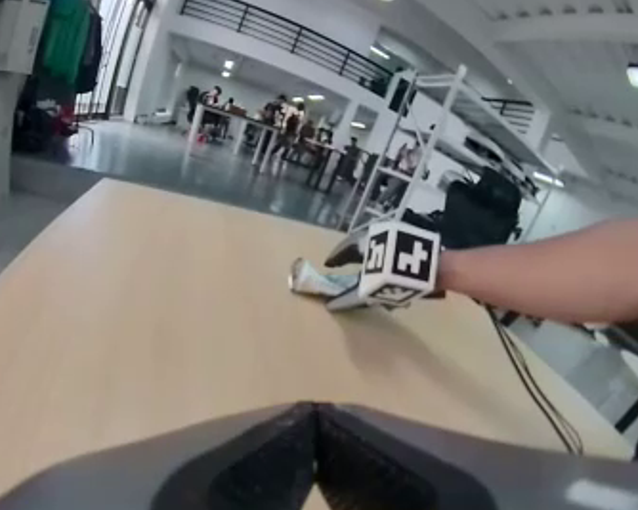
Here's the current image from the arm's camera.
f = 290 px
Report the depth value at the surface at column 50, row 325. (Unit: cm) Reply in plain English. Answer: The surface at column 50, row 325 appears at a camera distance of 23.5 centimeters.
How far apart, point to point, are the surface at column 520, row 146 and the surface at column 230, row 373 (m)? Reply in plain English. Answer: The 3D distance between the surface at column 520, row 146 and the surface at column 230, row 373 comes to 3.269 meters.
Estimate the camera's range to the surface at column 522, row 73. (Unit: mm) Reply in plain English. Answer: Measured from the camera, the surface at column 522, row 73 is 2438 millimeters away.
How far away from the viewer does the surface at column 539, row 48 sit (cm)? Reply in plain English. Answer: The depth of the surface at column 539, row 48 is 207.8 centimeters.
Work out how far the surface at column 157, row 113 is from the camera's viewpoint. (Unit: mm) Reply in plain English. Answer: Seen from the camera, the surface at column 157, row 113 lies at a depth of 4743 millimeters.
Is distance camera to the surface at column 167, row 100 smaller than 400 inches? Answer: yes
